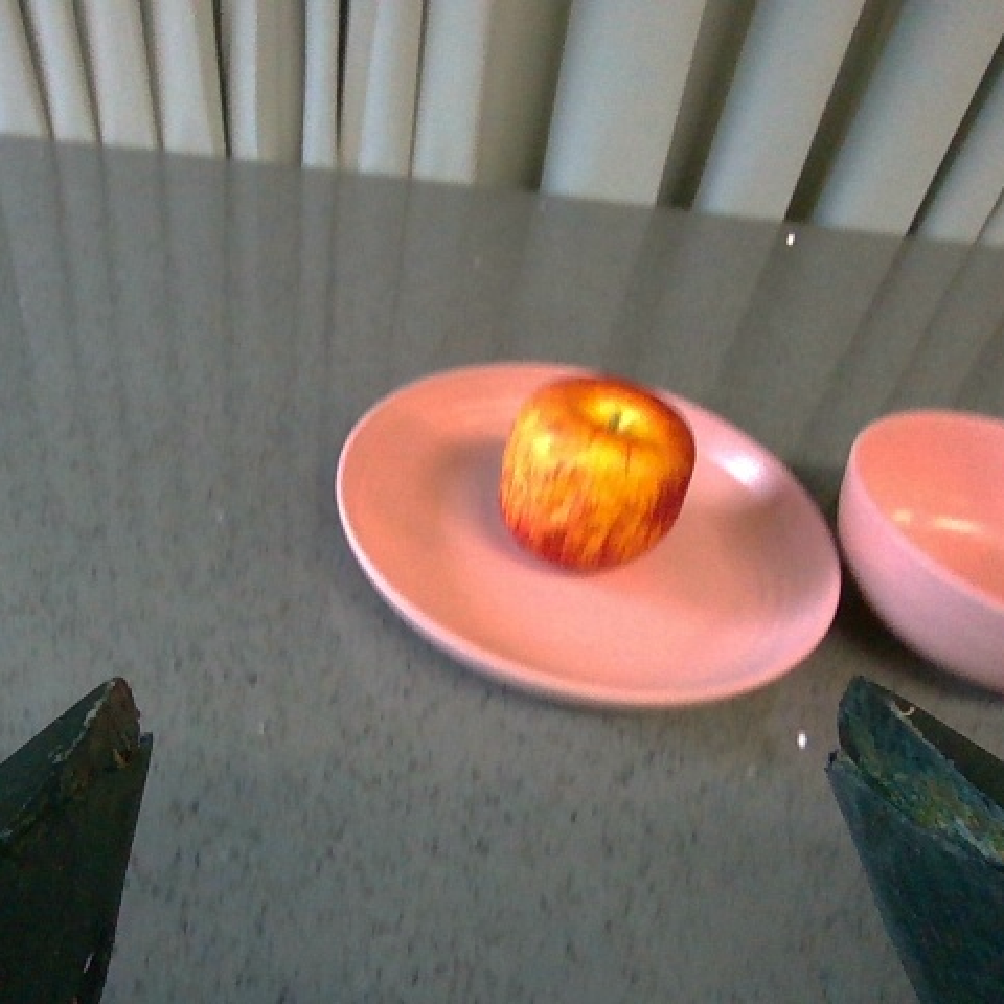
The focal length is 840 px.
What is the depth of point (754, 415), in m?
0.442
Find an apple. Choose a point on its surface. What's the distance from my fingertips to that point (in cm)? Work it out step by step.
Where the fingertips would meet: pixel (472, 691), depth ≈ 10.2 cm
Apple: pixel (601, 454), depth ≈ 28.2 cm
Forward = object depth - fingertip depth = 28.2 - 10.2 = 18.0 cm
Right of the fingertips ≈ 5.9 cm
Down from the fingertips ≈ -4.2 cm
Distance = √(forward² + right² + down²) = √(18.0² + 5.9² + (-4.2)²) = 19.4 cm
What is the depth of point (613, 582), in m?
0.321
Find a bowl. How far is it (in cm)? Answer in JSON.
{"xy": [954, 496], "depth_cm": 35.8}
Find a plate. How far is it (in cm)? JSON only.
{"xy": [714, 615], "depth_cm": 31.1}
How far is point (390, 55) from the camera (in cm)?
60.7
